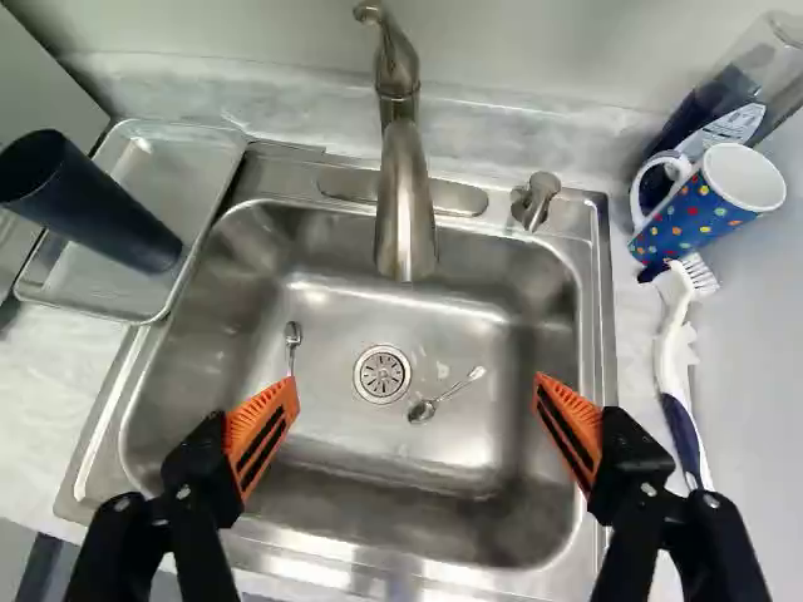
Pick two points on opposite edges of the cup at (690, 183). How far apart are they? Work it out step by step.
Physical span: about 10.6 cm
Edge pixels: (673, 151), (718, 236)
Span in pixels = sqrt((718 - 673)^2 + (236 - 151)^2) = 96 px
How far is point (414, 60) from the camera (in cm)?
28.5
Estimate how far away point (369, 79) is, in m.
0.407
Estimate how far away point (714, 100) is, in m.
0.295
